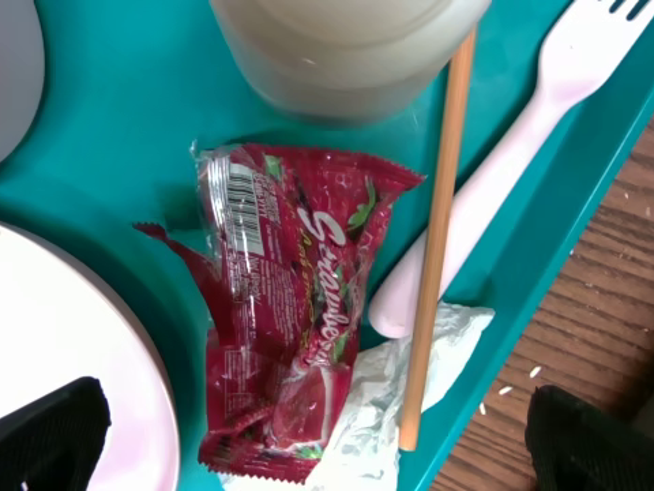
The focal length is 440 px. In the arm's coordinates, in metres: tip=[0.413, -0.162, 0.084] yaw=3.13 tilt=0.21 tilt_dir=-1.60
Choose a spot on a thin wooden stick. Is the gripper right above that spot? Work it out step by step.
Thin wooden stick: at (448, 138)
Spot straight below the gripper: (315, 333)
Gap right in the picture ≈ 0.044 m
Gap up in the picture ≈ 0.056 m
Picture right, in the arm's axes = (cos(yaw), sin(yaw)) = (cos(3.13), sin(3.13)) = (-1.000, 0.012)
Picture up, in the arm's axes = (-sin(yaw), cos(yaw)) = (-0.012, -1.000)
Move = gap right × picture right + gap up × picture up = 0.044 × (-1.000, 0.012) + 0.056 × (-0.012, -1.000) = (-0.045, -0.055) m
Goal = tip + move = (0.413, -0.162) + (-0.045, -0.055) = (0.368, -0.217) m
Distance to move = √((-0.045)² + (-0.055)²) = 0.071 m
Lined up (within 0.02 m)? 0.071 ≥ 0.02, so no
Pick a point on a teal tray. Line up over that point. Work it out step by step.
Teal tray: at (146, 89)
Spot straight below the gripper: (315, 333)
Gap right in the picture ≈ -0.062 m
Gap up in the picture ≈ 0.071 m
Picture right, in the arm's axes = (cos(yaw), sin(yaw)) = (cos(3.13), sin(3.13)) = (-1.000, 0.012)
Picture up, in the arm's axes = (-sin(yaw), cos(yaw)) = (-0.012, -1.000)
Move = gap right × picture right + gap up × picture up = -0.062 × (-1.000, 0.012) + 0.071 × (-0.012, -1.000) = (0.061, -0.072) m
Goal = tip + move = (0.413, -0.162) + (0.061, -0.072) = (0.474, -0.234) m
Distance to move = √(0.061² + (-0.072)²) = 0.094 m
Already lined up (within 0.02 m)? 0.094 ≥ 0.02, so no
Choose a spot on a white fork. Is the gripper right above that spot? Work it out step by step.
White fork: at (594, 34)
Spot straight below the gripper: (315, 333)
Gap right in the picture ≈ 0.091 m
Gap up in the picture ≈ 0.090 m
Picture right, in the arm's axes = (cos(yaw), sin(yaw)) = (cos(3.13), sin(3.13)) = (-1.000, 0.012)
Picture up, in the arm's axes = (-sin(yaw), cos(yaw)) = (-0.012, -1.000)
Move = gap right × picture right + gap up × picture up = 0.091 × (-1.000, 0.012) + 0.090 × (-0.012, -1.000) = (-0.092, -0.089) m
Goal = tip + move = (0.413, -0.162) + (-0.092, -0.089) = (0.321, -0.251) m
Distance to move = √((-0.092)² + (-0.089)²) = 0.128 m
Lined up (within 0.02 m)? 0.128 ≥ 0.02, so no
